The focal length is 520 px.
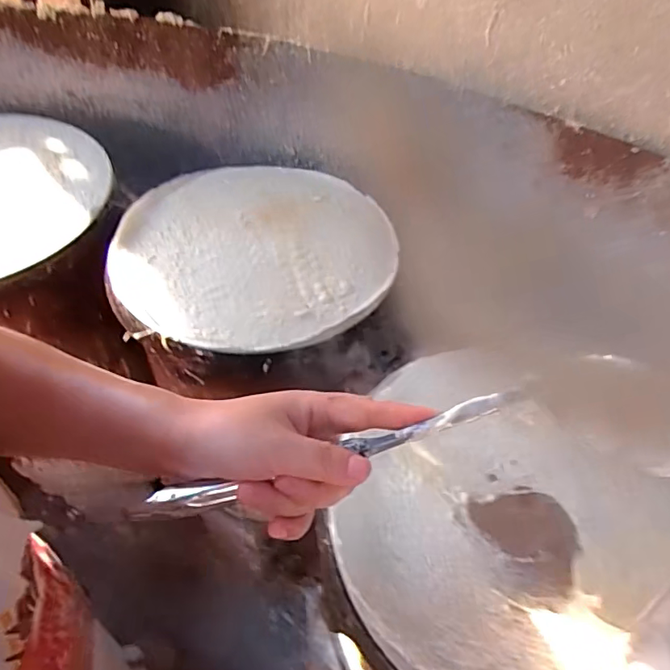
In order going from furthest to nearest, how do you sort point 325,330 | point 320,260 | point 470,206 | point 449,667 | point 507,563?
point 470,206, point 320,260, point 325,330, point 507,563, point 449,667

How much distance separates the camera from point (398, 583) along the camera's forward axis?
0.450 metres

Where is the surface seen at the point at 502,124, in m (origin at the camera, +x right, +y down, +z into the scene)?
(0.239, -0.301, 0.750)

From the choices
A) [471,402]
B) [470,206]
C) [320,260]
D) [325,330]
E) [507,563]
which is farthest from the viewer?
[470,206]

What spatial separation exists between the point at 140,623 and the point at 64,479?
1.364 ft

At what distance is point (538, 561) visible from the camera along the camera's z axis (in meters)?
0.462

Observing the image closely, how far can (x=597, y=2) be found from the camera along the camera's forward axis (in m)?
0.653

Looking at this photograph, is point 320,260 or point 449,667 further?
point 320,260

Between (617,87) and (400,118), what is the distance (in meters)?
0.300

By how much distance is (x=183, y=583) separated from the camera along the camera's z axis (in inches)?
49.56

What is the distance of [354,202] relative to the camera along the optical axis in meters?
0.760

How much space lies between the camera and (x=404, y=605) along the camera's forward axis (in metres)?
0.440

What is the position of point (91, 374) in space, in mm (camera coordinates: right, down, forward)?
(-158, 26, 337)

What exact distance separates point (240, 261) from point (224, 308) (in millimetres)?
79

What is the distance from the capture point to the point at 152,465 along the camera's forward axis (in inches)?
12.60

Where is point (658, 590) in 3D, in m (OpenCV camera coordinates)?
(0.281, 0.222, 0.451)

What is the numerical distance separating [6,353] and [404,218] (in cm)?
71.7

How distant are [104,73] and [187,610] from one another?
115.0 centimetres

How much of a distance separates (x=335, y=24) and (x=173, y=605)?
131.2cm

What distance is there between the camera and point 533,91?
0.765 metres

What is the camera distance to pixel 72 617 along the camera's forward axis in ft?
2.083

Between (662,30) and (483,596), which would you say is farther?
(662,30)

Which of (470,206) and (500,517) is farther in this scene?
(470,206)
